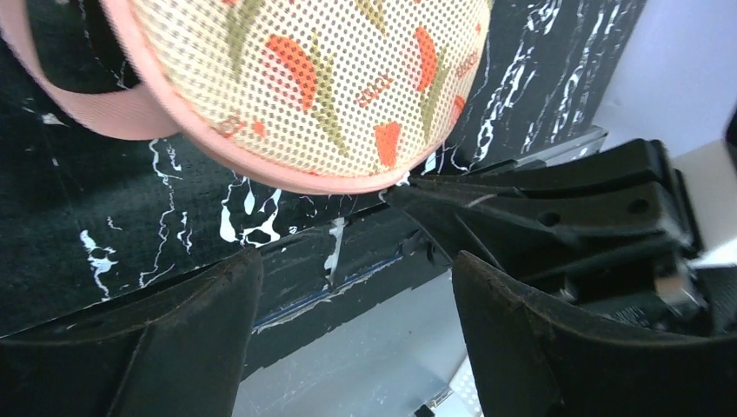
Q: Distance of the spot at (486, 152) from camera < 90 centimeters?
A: Yes.
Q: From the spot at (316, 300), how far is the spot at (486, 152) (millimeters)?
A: 218 millimeters.
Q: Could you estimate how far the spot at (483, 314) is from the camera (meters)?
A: 0.113 meters.
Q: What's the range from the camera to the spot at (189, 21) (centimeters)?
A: 10.9 centimeters.
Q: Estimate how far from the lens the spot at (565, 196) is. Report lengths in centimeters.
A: 17.5 centimeters.
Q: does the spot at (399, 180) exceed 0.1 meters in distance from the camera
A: Yes.
